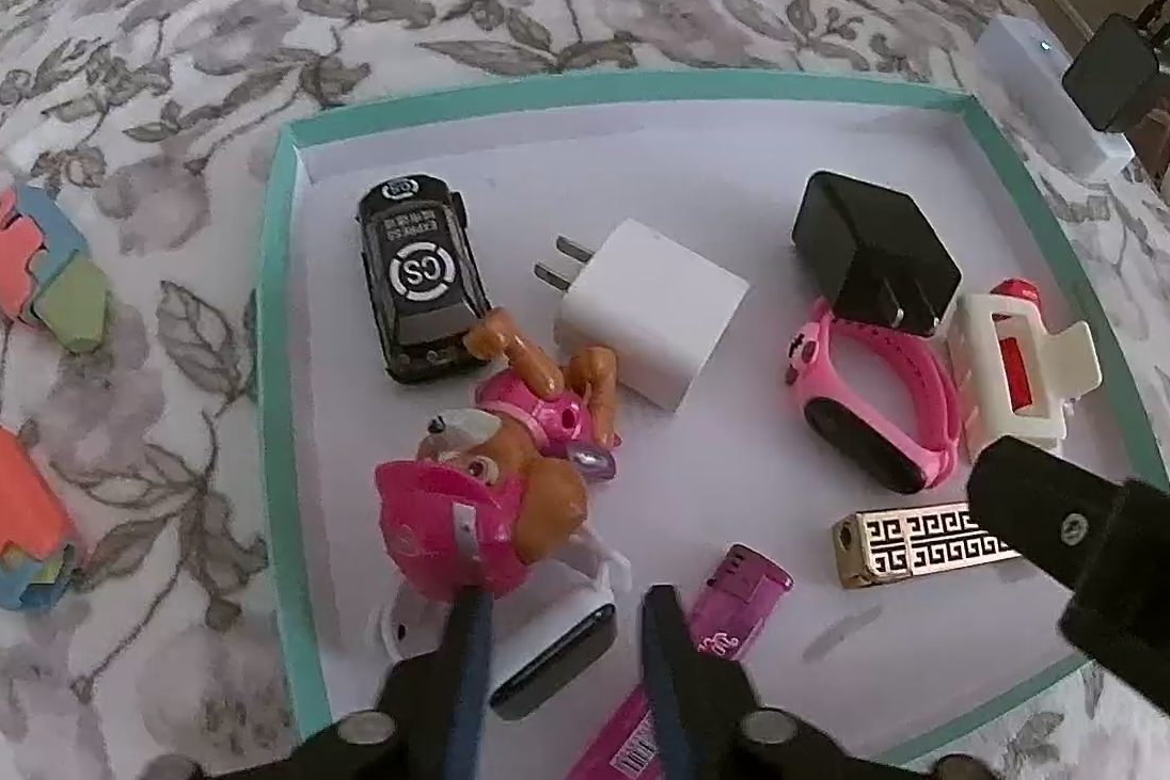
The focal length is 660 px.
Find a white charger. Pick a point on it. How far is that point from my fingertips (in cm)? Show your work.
Where the fingertips would meet: at (558, 608), depth ≈ 13.1 cm
White charger: at (654, 306), depth ≈ 17.4 cm
Ahead = object depth − fingertip depth = 17.4 − 13.1 = 4.3 cm
Right of the fingertips ≈ 2.6 cm
Down from the fingertips ≈ -7.0 cm
Straight-line distance = √(ahead² + right² + down²) = √(4.3² + 2.6² + (-7.0)²) = 8.6 cm
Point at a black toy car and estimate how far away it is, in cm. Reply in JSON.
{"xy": [417, 274], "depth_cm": 17.1}
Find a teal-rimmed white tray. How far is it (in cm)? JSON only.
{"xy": [273, 301], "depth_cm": 17.3}
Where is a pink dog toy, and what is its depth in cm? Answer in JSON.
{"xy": [487, 482], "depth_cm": 13.1}
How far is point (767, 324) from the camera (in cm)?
20.5
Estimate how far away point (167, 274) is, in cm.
20.2
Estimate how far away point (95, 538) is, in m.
0.17
